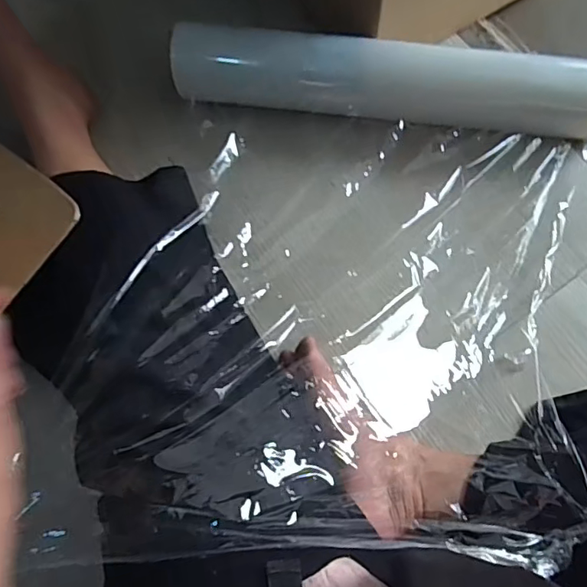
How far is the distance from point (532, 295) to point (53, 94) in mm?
572

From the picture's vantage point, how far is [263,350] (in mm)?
453

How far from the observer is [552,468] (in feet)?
1.319

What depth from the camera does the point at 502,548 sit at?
369 millimetres

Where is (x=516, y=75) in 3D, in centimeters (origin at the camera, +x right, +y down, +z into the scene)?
(25.7, -24.7, 59.2)

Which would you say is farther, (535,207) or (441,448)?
(535,207)

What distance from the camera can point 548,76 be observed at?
1.906 feet

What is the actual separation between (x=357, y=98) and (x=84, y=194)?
322 mm

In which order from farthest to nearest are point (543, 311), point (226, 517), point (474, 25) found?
point (474, 25) → point (543, 311) → point (226, 517)

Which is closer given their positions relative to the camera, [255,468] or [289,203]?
[255,468]

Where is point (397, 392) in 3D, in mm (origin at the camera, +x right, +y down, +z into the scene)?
(101, 97, 485)

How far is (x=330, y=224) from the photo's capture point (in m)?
0.586

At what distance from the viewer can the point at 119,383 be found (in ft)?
1.421

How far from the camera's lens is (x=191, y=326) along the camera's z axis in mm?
473

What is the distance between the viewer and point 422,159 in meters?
0.607

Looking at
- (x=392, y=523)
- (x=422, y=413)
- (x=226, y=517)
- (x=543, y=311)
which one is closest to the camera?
(x=226, y=517)

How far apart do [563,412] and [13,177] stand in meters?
0.615

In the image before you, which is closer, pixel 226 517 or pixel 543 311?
pixel 226 517

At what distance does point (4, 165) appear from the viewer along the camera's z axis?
0.600m

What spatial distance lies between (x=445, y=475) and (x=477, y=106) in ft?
1.402

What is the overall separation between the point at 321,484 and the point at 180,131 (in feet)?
1.450

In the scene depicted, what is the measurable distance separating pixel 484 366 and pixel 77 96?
559 mm

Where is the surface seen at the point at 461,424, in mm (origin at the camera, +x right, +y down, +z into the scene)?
(170, 133, 498)
